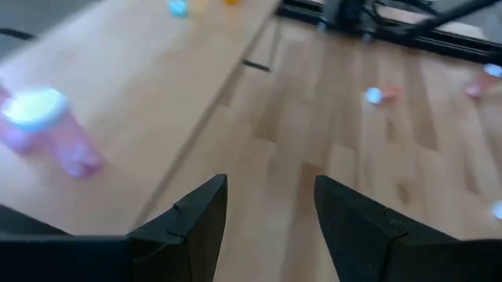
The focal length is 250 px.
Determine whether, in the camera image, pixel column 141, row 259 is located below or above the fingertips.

Below.

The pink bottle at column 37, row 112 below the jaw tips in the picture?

No.

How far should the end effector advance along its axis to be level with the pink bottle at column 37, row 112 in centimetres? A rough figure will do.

Roughly 3 cm.

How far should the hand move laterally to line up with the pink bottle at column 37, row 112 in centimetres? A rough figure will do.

12 cm left.

